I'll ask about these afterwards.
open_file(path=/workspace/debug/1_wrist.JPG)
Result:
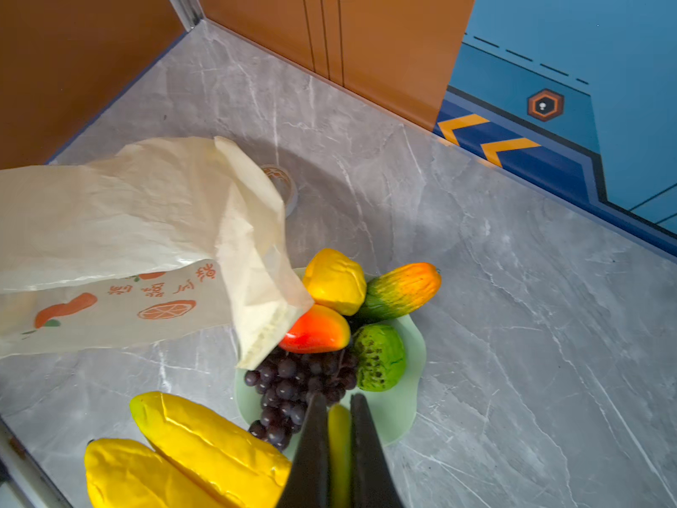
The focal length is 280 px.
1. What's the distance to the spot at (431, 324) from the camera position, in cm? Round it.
41
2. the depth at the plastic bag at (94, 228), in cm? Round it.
28
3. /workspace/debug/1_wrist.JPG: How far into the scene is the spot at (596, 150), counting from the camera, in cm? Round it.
38
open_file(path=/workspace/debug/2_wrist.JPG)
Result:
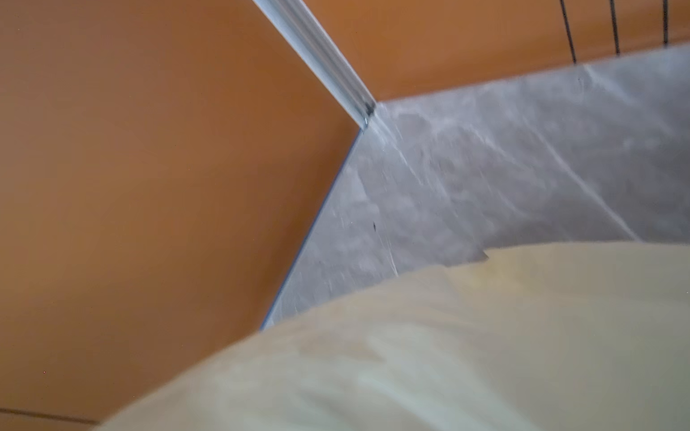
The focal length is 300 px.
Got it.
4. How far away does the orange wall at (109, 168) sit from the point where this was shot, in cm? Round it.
36
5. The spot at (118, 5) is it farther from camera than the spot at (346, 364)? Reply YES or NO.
YES
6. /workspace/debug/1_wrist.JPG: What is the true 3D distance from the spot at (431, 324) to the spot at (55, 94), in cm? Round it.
79
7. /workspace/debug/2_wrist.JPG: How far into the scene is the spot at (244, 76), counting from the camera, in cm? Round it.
46
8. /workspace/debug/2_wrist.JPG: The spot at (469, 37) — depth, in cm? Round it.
41
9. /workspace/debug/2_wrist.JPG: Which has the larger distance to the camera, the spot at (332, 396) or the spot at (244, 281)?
spot at (244, 281)
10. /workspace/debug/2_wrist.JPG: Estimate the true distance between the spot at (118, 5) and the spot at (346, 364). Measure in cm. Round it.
47
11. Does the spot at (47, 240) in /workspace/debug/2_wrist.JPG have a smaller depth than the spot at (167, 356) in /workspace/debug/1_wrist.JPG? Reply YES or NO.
YES
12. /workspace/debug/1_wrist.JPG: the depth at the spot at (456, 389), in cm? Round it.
38
